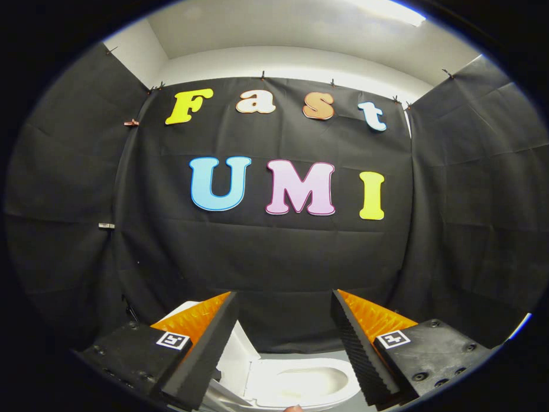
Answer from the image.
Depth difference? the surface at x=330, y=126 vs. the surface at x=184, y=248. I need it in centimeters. 19.1
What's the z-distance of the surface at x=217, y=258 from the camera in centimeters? 87.1
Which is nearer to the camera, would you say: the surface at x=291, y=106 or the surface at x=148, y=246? surface at x=148, y=246
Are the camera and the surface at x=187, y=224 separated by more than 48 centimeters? Yep.
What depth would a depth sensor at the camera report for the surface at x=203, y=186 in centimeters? 91.6
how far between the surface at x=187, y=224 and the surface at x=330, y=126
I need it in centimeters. 101.7
